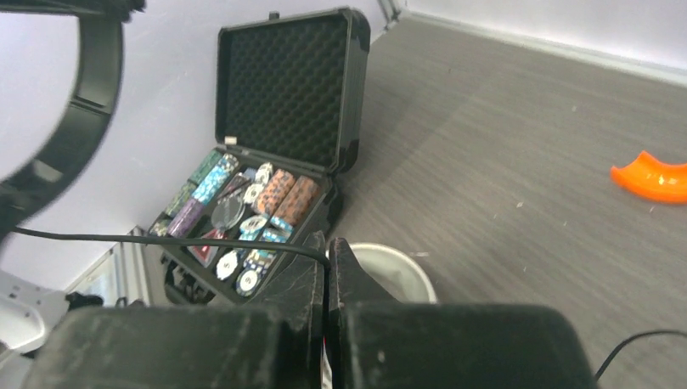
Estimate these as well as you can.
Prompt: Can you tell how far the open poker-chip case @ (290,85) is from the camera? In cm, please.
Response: 57.7 cm.

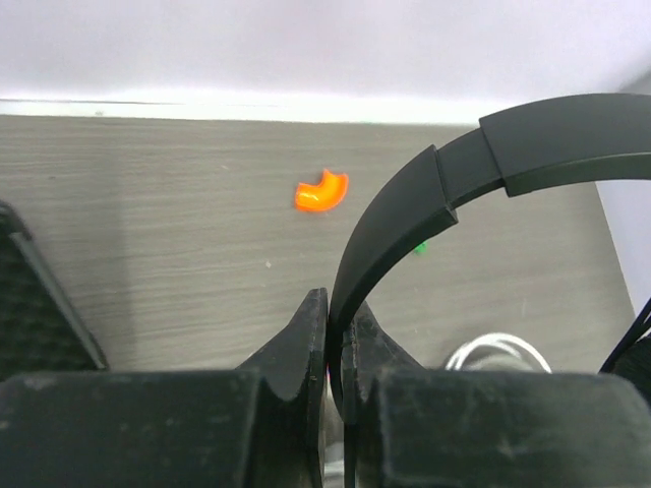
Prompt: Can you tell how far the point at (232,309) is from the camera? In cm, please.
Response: 55.6 cm.

